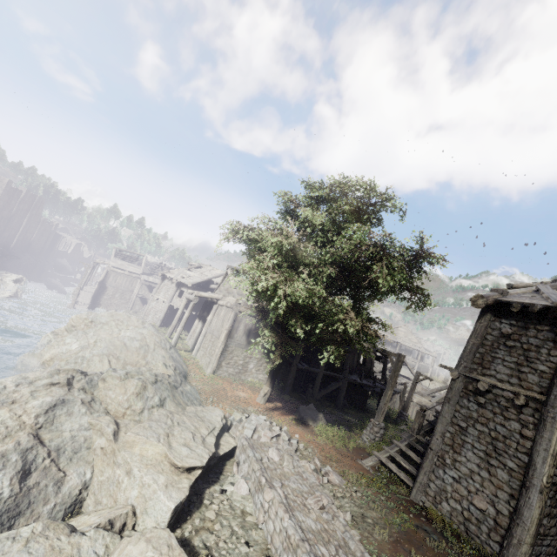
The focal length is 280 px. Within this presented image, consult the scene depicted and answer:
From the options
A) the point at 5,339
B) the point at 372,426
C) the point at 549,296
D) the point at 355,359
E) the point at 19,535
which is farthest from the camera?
the point at 355,359

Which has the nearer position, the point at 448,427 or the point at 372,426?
the point at 448,427

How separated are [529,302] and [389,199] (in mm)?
6121

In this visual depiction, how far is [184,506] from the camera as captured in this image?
6953 mm

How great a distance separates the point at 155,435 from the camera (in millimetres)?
7891

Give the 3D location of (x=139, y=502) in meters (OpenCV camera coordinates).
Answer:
(-3.13, 5.05, 6.27)

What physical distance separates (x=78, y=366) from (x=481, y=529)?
1627 centimetres

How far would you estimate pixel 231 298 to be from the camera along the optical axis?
869 inches

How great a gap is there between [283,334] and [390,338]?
53032 mm

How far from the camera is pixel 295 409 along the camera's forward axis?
55.6ft

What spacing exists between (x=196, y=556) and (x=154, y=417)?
4264 millimetres

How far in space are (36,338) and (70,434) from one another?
61.0 feet

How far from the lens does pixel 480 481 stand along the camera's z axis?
27.8ft

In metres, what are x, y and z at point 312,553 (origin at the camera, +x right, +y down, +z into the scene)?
(0.69, 5.67, 5.73)

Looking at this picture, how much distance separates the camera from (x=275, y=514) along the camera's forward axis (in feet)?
22.1

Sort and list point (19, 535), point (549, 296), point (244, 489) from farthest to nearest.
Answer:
point (549, 296)
point (244, 489)
point (19, 535)

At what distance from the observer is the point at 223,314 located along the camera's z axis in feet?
72.4

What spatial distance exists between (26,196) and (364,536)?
7398cm

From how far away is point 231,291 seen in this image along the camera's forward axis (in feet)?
75.5

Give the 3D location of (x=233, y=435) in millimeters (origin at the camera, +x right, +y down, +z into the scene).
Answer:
(-1690, 5923, 10500)

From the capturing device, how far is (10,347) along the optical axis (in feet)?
60.0

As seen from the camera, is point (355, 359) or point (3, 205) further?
point (3, 205)
